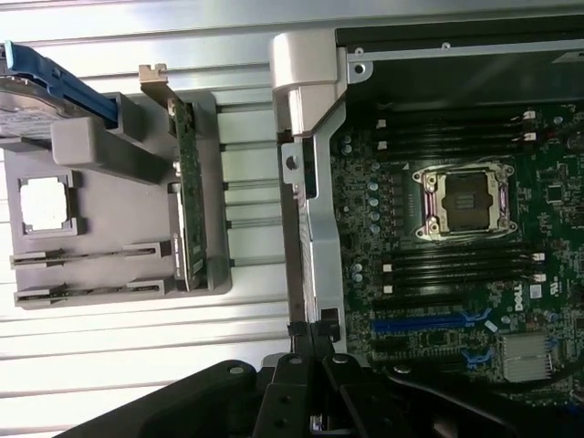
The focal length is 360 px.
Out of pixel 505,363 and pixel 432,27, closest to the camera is pixel 432,27.
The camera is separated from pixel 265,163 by 37.0 centimetres.
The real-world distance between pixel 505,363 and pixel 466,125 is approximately 24.0 centimetres.
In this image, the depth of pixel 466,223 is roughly 35.2 centimetres.
